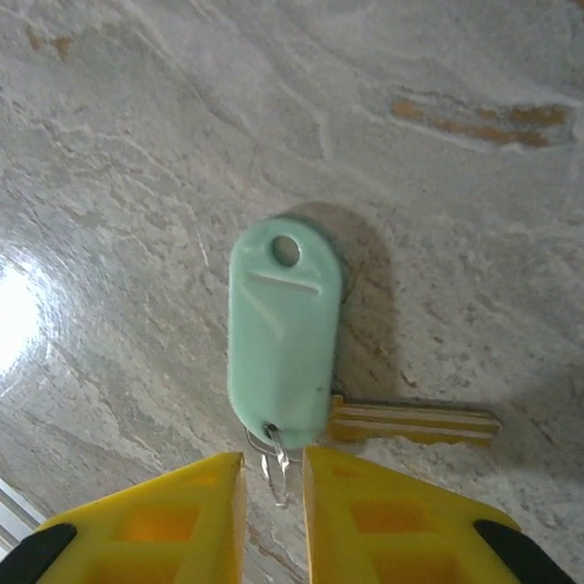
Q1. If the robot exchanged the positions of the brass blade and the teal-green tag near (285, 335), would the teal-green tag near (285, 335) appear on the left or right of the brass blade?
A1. right

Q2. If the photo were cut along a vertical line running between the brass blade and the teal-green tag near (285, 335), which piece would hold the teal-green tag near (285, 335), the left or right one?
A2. left

